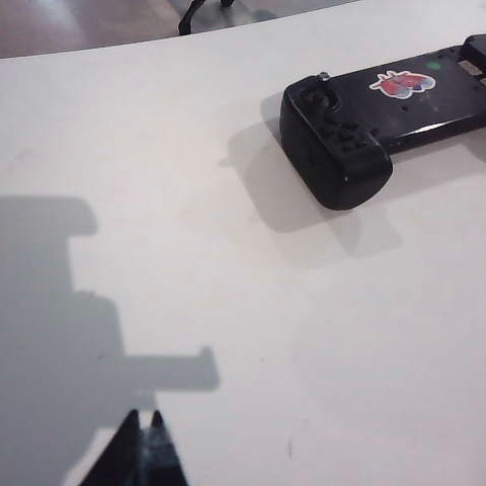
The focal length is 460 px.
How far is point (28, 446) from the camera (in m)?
0.244
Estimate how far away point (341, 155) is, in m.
0.302
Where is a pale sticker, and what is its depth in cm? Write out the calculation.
Pixel: (400, 84)
Endpoints: (372, 83), (433, 87)
Size in pixels = √((433 − 372)² + (87 − 83)²) = 61 px
Physical size ≈ 4.6 cm
Distance from the camera = focal length × physical size ÷ size in pixels = 460 × 4.6 ÷ 61 = 34.7 cm
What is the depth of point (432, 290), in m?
0.290
